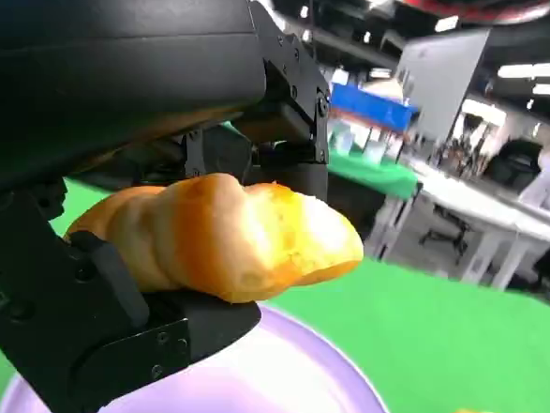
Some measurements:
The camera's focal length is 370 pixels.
lens-to-surface at <395, 96> distance:
1038 millimeters
the surface at <434, 198> depth value:
1026 millimeters
the surface at <451, 70> depth:
1281 millimeters
range to the surface at <325, 409>:
232 millimeters
depth at the surface at <344, 90>:
962 millimeters
sensor-to-surface at <415, 359> distance:
323 millimeters
the surface at <384, 96> camera distance:
1028 millimeters
